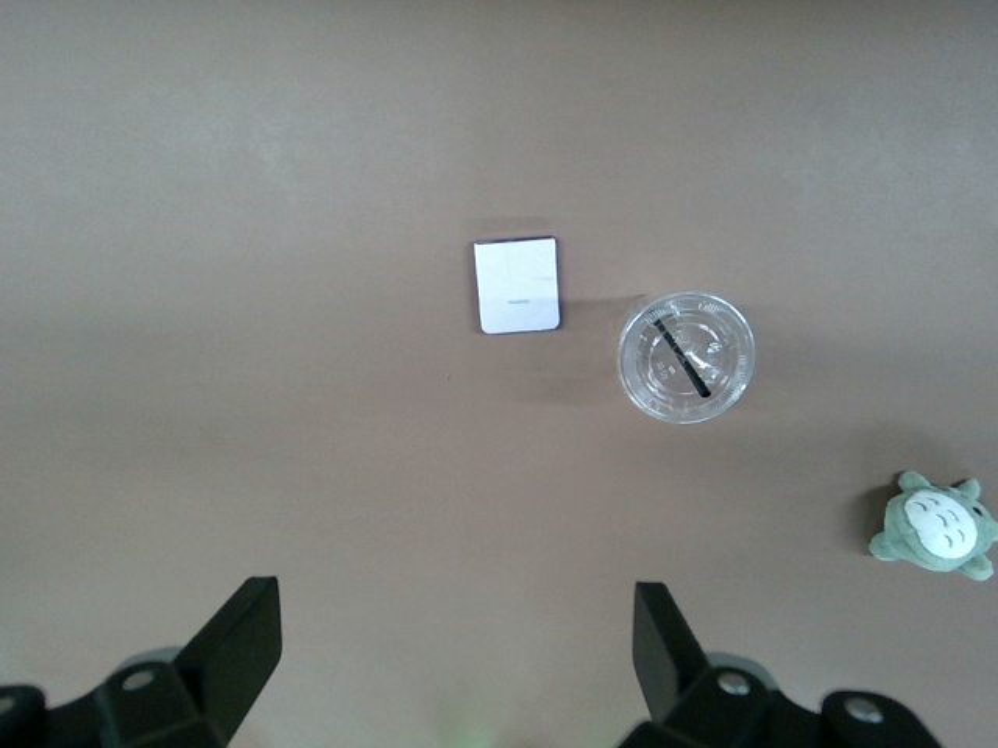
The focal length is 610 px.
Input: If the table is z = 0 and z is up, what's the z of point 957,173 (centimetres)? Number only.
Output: 0.0
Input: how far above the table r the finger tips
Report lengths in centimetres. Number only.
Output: 43.5
